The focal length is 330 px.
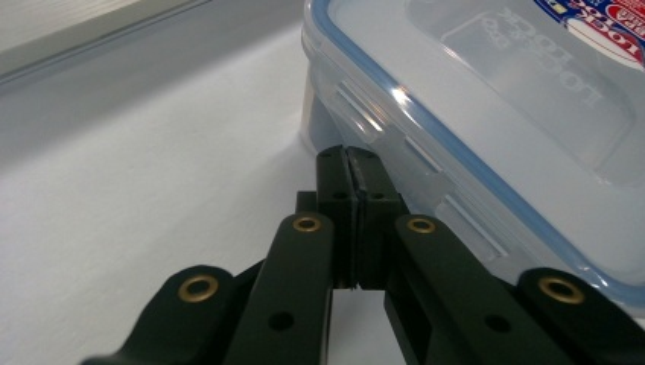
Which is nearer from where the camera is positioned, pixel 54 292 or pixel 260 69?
pixel 54 292

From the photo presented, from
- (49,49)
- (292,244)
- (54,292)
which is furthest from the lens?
(49,49)

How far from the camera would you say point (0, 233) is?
11.9 centimetres

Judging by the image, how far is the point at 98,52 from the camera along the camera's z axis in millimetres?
160

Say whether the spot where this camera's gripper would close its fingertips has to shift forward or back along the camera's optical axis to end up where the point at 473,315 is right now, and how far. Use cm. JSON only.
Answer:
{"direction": "back", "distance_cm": 5.9}

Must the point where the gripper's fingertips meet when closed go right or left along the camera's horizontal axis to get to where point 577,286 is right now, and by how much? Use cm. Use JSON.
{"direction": "right", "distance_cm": 3.8}

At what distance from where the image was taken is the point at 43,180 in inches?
5.09

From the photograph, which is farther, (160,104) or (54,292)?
(160,104)

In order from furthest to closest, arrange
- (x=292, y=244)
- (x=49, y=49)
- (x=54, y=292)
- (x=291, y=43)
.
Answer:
1. (x=291, y=43)
2. (x=49, y=49)
3. (x=54, y=292)
4. (x=292, y=244)

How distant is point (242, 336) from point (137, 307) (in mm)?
87

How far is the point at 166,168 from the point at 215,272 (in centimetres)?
9.1

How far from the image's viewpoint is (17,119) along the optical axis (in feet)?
0.455

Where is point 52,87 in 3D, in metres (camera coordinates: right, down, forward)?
(-0.122, -0.043, 0.148)

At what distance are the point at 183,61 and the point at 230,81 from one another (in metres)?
0.026

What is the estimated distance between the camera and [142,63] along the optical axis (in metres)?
0.162

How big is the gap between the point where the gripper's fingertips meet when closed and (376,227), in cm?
3.1

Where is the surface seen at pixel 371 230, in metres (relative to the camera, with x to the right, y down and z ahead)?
(0.012, 0.012, 0.083)

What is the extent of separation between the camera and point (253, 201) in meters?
0.139

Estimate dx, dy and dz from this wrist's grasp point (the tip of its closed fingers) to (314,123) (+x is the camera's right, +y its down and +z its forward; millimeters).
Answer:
(-13, -26, 21)

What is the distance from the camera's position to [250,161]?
0.147 metres

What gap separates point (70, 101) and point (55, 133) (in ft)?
0.056

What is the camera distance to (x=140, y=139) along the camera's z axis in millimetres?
143

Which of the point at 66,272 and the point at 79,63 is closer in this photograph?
the point at 66,272

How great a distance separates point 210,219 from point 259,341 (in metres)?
0.092

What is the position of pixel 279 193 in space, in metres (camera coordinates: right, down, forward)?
(-0.019, 0.005, 0.142)

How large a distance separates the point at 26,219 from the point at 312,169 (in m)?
0.111

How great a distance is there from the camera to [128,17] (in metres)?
0.159
